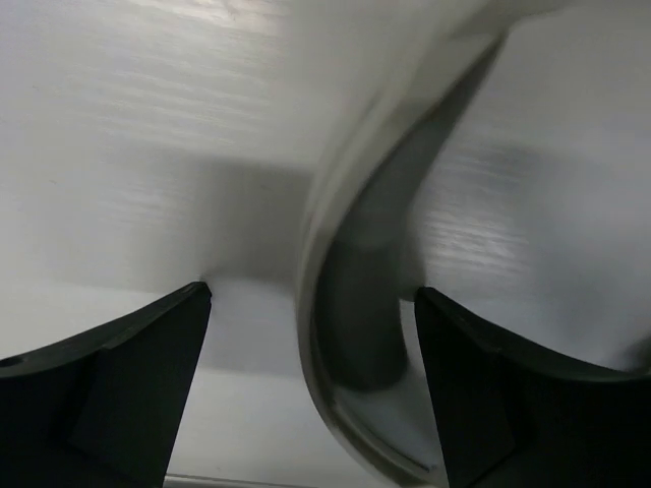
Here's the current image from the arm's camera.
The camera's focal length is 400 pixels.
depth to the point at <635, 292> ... 153 millimeters
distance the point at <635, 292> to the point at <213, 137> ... 166 millimeters
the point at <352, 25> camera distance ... 110 millimeters
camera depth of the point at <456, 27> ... 110 millimeters
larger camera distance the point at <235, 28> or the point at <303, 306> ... the point at <303, 306>
